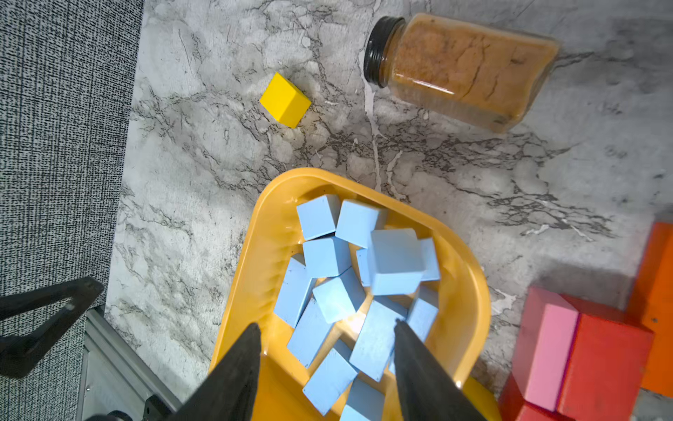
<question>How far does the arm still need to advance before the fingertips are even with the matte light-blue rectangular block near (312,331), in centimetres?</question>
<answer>8.5 centimetres along the approach axis.</answer>
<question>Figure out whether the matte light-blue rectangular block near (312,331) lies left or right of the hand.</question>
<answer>The answer is left.</answer>
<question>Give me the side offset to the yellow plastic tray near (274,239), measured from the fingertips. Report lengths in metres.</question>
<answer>Looks like 0.049 metres left.</answer>
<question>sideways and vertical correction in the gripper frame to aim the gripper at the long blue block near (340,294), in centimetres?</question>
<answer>You'd move 0.9 centimetres right and 6.1 centimetres down.</answer>
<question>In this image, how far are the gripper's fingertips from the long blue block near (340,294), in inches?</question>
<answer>I'd put it at 4.0 inches.</answer>
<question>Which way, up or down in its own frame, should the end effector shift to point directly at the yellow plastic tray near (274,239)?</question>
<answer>Go down.</answer>
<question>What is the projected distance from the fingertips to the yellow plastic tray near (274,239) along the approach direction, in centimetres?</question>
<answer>The yellow plastic tray near (274,239): 11.2 centimetres.</answer>
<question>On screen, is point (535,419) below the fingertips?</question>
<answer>Yes.</answer>
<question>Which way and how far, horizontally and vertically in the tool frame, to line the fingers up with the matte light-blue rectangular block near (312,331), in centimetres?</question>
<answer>It's 1.6 centimetres left and 10.9 centimetres down.</answer>
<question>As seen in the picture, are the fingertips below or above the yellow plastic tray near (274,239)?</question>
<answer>The fingertips appear below the yellow plastic tray near (274,239) in the picture.</answer>
